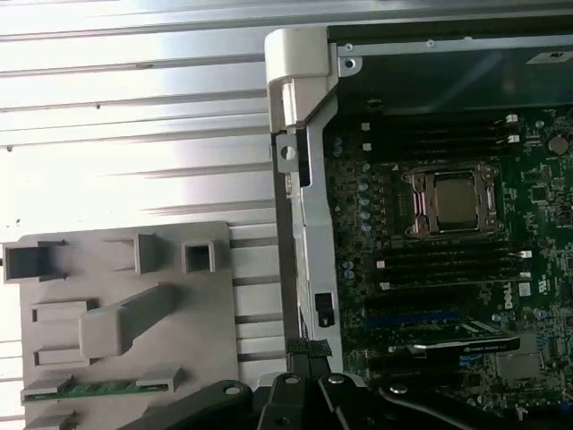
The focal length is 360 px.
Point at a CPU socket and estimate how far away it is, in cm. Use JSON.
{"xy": [454, 196], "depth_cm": 35.4}
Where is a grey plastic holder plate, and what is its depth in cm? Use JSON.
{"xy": [193, 339], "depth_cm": 36.2}
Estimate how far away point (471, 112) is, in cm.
36.3
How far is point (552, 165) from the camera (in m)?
0.36
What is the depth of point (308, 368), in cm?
13.1
